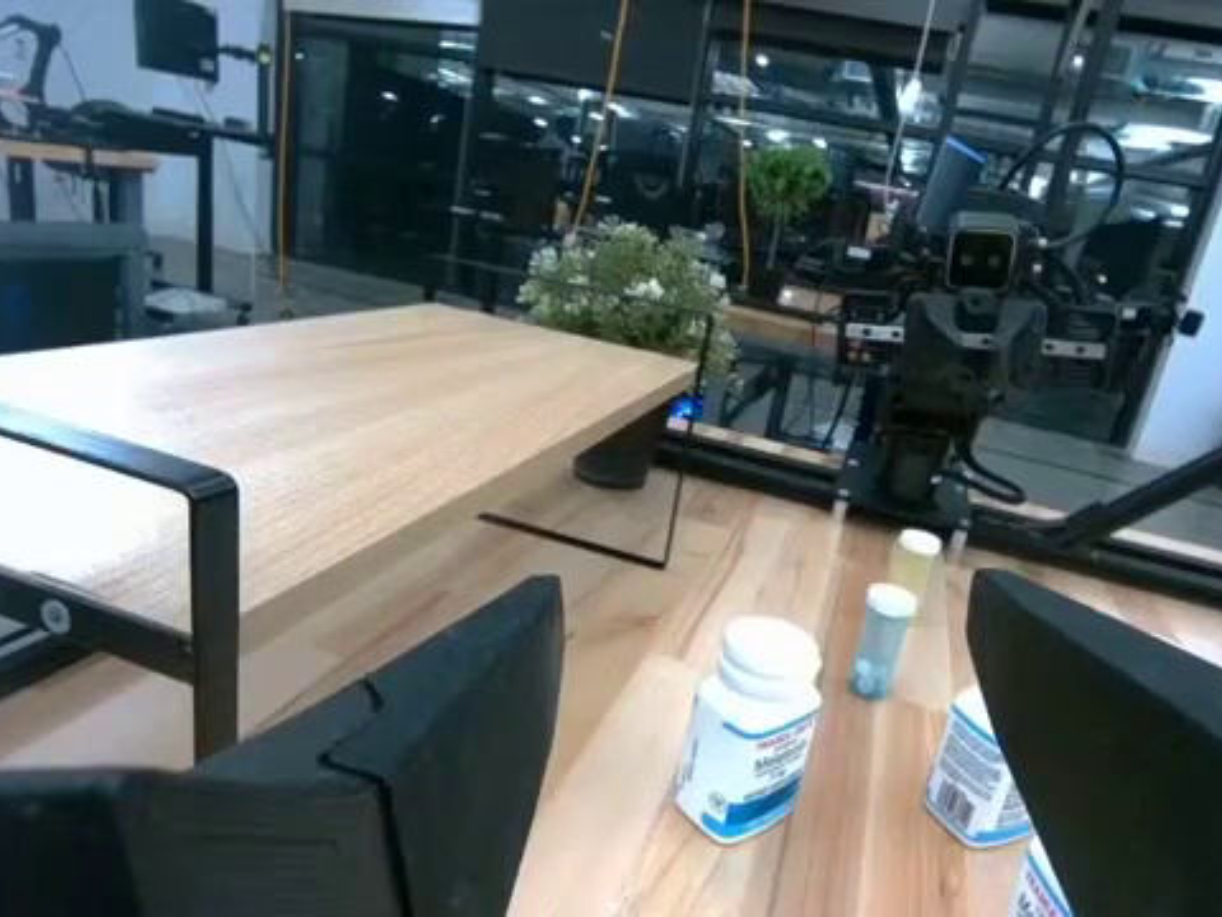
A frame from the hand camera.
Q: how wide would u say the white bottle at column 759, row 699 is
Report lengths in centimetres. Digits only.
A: 4.9
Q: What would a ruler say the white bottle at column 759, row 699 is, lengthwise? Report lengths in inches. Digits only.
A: 3.7
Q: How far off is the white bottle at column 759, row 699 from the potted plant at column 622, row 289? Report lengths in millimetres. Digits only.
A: 386
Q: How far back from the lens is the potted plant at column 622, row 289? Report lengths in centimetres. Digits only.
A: 62.7
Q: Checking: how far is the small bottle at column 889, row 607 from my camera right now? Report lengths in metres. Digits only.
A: 0.446
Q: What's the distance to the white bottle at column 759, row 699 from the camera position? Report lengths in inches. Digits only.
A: 12.8
